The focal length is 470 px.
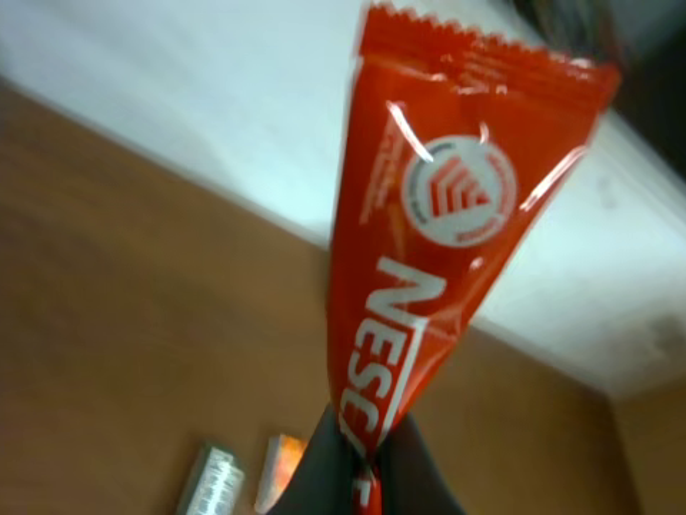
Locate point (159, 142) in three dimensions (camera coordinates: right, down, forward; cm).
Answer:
(-23.3, -14.7, 60.5)

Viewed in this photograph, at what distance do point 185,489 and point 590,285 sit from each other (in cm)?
67.5

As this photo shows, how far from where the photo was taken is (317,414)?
22.23 inches

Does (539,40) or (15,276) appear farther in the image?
(539,40)

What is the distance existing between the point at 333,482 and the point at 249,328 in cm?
52.3

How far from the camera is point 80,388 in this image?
1.430 feet

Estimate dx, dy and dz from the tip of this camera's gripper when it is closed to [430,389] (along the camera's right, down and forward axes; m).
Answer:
(0.129, 0.167, 0.601)

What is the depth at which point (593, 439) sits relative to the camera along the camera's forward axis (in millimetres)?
895

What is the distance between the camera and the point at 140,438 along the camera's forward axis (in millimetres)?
443

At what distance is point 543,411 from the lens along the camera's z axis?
84.2cm

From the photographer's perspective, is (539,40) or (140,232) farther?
(140,232)

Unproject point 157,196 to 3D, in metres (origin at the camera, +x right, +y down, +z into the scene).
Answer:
(-0.227, -0.075, 0.587)

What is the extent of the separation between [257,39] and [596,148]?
16.53 inches

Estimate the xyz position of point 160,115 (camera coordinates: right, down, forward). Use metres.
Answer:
(-0.219, -0.171, 0.572)

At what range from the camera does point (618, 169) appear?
0.576 metres

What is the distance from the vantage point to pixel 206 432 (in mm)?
479

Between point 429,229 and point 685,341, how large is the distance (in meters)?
1.047

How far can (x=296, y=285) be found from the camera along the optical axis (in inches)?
25.37

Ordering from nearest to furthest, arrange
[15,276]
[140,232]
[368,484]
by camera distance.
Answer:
[368,484] → [15,276] → [140,232]

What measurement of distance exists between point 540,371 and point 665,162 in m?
0.461

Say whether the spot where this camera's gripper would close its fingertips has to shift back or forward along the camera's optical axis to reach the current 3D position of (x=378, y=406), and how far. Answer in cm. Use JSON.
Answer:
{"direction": "back", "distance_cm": 2.0}

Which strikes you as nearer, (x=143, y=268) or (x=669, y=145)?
(x=143, y=268)

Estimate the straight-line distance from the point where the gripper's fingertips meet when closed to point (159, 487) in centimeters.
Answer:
41.6

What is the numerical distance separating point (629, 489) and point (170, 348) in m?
0.922

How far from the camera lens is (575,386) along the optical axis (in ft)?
3.129

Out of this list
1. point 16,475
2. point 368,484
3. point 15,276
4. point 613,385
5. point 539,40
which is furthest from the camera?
point 613,385

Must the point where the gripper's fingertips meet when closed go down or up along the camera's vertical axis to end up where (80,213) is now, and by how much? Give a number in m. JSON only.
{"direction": "up", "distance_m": 0.081}
